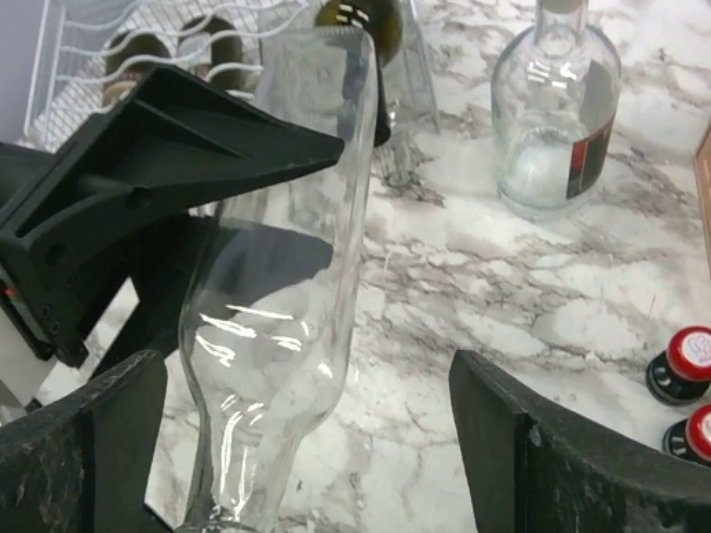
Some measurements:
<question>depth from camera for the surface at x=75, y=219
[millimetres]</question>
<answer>186 millimetres</answer>
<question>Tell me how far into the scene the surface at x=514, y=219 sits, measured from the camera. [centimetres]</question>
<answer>55.3 centimetres</answer>
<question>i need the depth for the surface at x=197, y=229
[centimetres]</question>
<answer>27.7 centimetres</answer>
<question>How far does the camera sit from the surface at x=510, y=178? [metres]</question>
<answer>0.519 metres</answer>
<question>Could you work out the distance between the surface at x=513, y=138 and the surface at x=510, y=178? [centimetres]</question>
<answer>5.3 centimetres</answer>
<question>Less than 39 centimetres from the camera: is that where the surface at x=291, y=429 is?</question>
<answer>yes</answer>
